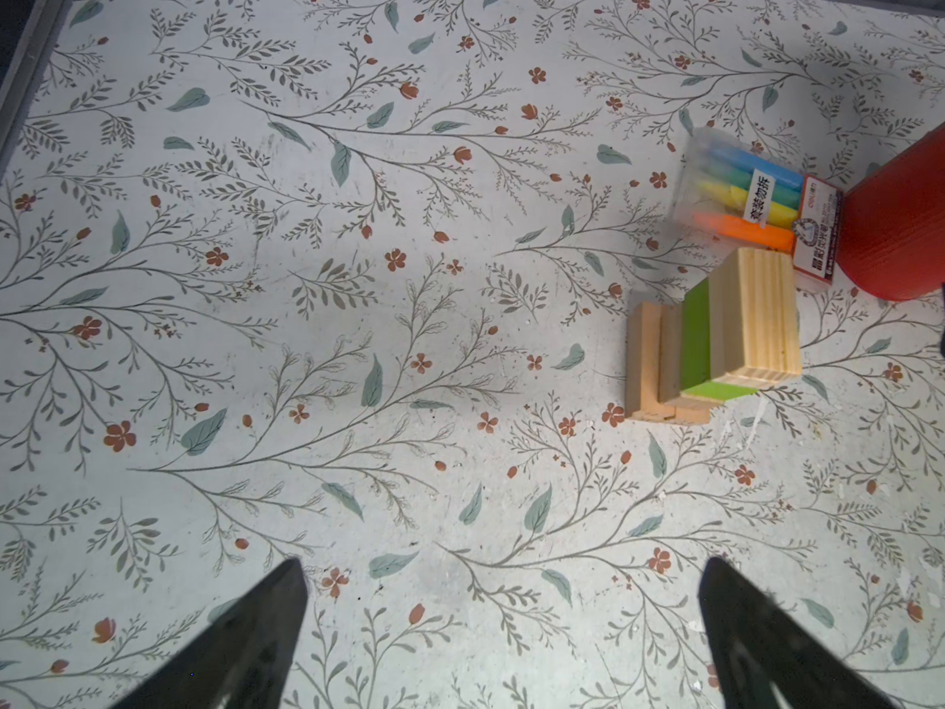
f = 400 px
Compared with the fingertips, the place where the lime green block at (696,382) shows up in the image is higher.
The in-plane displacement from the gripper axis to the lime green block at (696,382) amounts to 11.2 centimeters right and 2.6 centimeters down.
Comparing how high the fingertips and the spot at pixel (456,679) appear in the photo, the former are higher.
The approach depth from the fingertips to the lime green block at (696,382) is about 13.2 centimeters.
